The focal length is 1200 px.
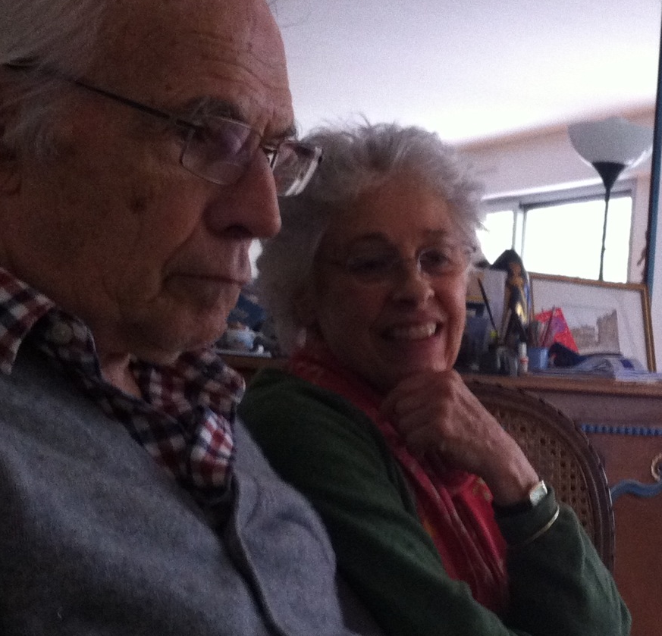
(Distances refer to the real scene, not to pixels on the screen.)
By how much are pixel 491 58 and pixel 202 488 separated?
7.70 feet

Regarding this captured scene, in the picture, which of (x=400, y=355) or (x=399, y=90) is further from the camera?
(x=399, y=90)

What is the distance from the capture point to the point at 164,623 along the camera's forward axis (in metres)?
0.84

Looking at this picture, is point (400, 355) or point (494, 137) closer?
point (400, 355)

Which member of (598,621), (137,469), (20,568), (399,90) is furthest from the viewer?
(399,90)

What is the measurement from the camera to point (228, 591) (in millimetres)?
899

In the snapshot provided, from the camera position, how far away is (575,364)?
2796 millimetres

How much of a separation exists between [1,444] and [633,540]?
205cm

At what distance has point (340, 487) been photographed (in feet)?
4.00

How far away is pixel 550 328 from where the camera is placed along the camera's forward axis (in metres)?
2.98

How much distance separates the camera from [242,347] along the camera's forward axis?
8.04 ft

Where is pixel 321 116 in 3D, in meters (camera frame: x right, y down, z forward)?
(-0.02, -0.46, 2.79)

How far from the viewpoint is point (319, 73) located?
112 inches

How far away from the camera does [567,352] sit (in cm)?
281

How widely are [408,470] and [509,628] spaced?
0.22 metres

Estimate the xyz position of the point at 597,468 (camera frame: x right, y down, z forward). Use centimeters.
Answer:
(36, 21, 161)

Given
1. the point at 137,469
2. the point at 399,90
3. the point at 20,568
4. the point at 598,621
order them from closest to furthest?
1. the point at 20,568
2. the point at 137,469
3. the point at 598,621
4. the point at 399,90

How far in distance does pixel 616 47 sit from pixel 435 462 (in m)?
2.18

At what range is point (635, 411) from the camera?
2598 millimetres

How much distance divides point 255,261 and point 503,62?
191 cm

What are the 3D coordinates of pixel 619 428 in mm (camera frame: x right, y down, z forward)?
(633, 243, 2584)

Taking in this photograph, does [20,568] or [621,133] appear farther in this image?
[621,133]

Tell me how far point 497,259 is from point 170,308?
190cm
